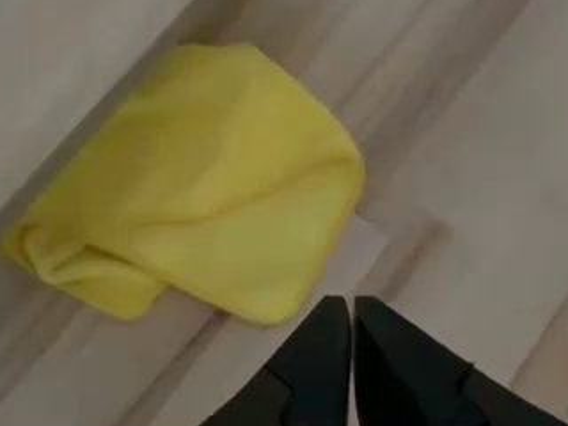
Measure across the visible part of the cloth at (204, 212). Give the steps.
Physical size ≈ 16.6 cm
Endpoints: (114, 317), (309, 91)
Size in pixels = sqrt((309 - 114)^2 + (317 - 91)^2) = 298 px
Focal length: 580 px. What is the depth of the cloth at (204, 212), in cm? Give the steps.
Distance = focal length * physical size / size in pixels = 580 * 16.6 / 298 = 32.3 cm
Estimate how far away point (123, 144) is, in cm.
30.1
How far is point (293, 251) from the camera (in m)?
0.310
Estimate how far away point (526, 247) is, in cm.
31.3
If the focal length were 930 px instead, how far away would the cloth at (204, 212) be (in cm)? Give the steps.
Distance = focal length * physical size / size in pixels = 930 * 16.6 / 298 = 51.8 cm
